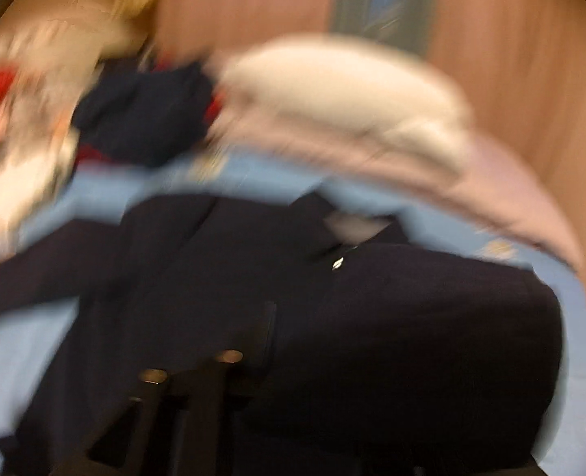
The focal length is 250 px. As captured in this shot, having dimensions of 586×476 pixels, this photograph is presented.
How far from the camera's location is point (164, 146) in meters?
0.320

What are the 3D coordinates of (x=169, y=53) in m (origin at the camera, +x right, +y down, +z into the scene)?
(-0.597, -0.889, 0.853)

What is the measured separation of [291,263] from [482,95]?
1049 mm

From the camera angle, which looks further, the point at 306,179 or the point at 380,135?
the point at 306,179

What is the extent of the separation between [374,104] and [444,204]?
0.203m

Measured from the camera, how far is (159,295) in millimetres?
230

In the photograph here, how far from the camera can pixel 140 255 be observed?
26.1cm

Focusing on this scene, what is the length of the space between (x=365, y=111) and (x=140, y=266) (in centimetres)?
37.1

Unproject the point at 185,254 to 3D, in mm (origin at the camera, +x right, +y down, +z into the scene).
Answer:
(-124, 19, 272)

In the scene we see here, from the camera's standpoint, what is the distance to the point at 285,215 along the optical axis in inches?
13.00

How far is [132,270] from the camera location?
0.809ft

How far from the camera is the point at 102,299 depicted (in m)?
0.211

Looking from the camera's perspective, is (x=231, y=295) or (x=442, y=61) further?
(x=442, y=61)

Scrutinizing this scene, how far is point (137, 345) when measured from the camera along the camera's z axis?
185mm

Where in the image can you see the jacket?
(340,312)

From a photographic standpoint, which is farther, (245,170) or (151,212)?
(245,170)

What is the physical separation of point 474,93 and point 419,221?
820 mm

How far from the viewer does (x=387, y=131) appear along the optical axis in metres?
0.343
